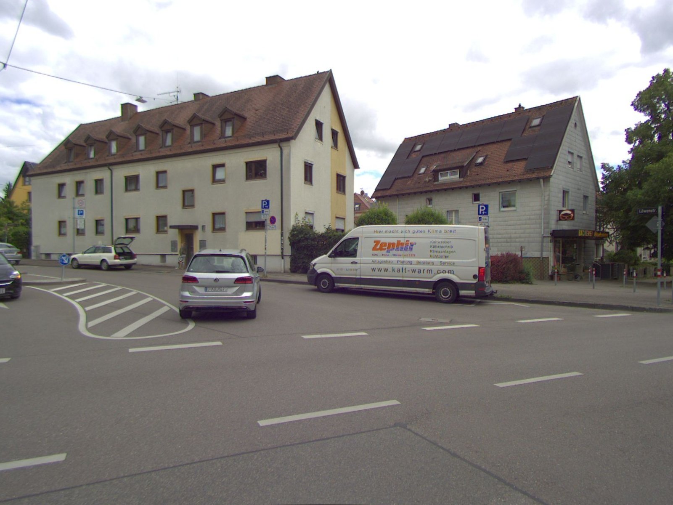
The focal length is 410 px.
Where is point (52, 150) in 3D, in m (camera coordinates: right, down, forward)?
(-23.50, -8.08, 33.70)

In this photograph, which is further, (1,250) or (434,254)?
(1,250)

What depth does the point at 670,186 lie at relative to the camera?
2374cm

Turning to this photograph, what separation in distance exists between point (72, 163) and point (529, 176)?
31.8 meters

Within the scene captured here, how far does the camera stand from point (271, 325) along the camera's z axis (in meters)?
8.62

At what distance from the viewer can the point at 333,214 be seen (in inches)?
1081

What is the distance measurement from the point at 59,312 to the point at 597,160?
33.0 m

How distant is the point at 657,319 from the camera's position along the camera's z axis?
34.8ft

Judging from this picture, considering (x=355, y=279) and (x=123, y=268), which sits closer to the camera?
(x=355, y=279)

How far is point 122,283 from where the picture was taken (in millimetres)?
15696

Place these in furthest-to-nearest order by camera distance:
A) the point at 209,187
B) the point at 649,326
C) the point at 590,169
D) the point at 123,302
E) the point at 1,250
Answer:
the point at 590,169, the point at 1,250, the point at 209,187, the point at 123,302, the point at 649,326

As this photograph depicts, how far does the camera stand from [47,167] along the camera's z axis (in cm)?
3124

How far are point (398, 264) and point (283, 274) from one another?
7.18 m

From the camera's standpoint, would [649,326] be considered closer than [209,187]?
Yes

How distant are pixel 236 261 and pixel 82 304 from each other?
4697 millimetres

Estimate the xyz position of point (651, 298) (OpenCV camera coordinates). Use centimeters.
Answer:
(1087, 154, 1459)

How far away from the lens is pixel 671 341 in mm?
7768

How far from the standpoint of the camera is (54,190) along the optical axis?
31.1m

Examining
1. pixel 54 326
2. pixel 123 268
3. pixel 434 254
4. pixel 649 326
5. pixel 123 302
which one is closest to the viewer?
pixel 54 326

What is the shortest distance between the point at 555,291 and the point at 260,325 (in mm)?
12691

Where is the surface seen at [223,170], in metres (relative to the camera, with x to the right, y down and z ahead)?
(-6.63, -4.59, 24.10)

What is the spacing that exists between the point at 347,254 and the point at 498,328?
23.4ft

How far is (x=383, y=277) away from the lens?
48.0 ft
